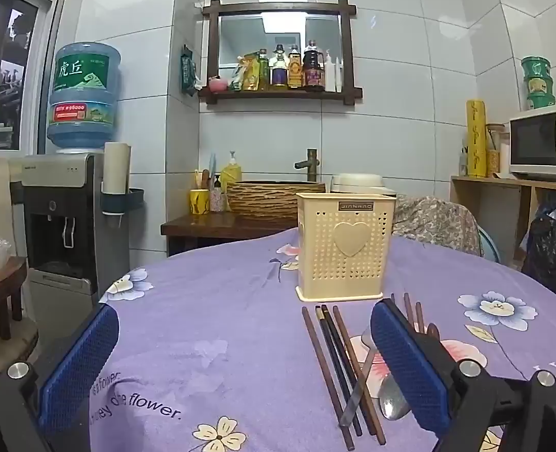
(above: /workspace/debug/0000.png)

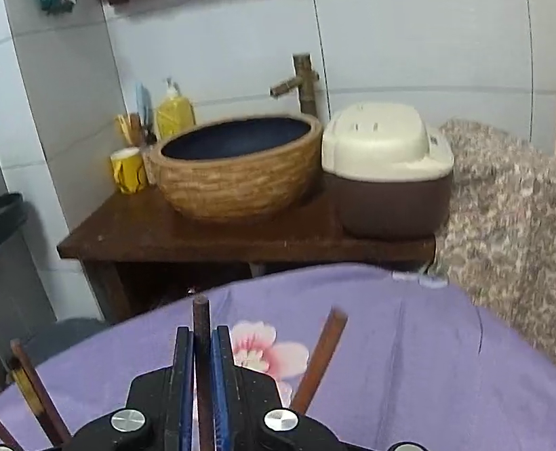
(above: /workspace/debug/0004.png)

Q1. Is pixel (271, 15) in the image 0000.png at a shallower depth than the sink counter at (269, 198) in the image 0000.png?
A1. No

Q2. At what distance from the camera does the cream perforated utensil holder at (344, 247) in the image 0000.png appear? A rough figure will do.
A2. ~44 cm

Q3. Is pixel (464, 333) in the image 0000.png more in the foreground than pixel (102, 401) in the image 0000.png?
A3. No

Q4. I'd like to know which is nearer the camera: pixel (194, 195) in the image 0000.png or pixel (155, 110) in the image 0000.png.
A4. Pixel (155, 110) in the image 0000.png

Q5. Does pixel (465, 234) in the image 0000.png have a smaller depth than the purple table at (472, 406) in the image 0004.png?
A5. No

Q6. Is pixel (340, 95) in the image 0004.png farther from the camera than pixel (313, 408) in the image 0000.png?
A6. Yes

